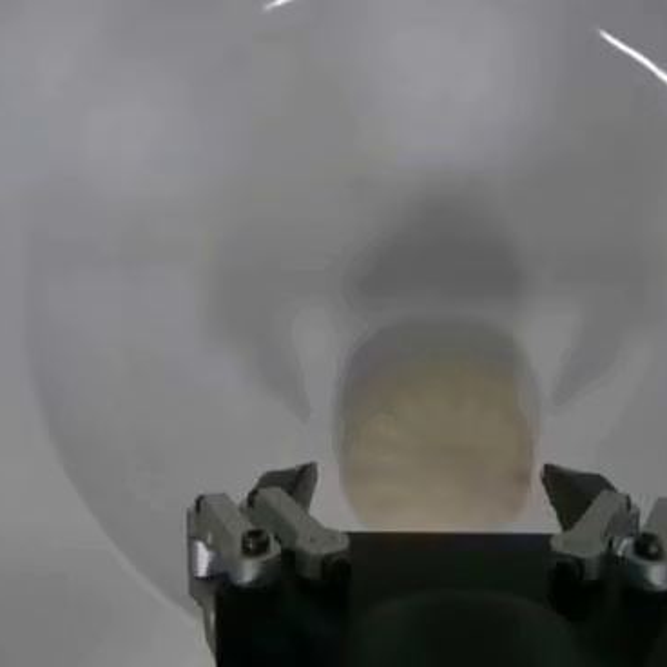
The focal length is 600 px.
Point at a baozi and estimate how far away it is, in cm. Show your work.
Pixel: (437, 426)
Edges: (336, 425), (537, 425)
Size in the image = 537 - 336 = 201 px
Real size ≈ 9.0 cm
Depth = focal length × real size / size in the image = 600 × 9.0 / 201 = 26.9 cm
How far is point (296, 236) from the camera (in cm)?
25.8
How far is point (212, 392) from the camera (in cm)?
25.6
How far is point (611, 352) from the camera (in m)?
0.269
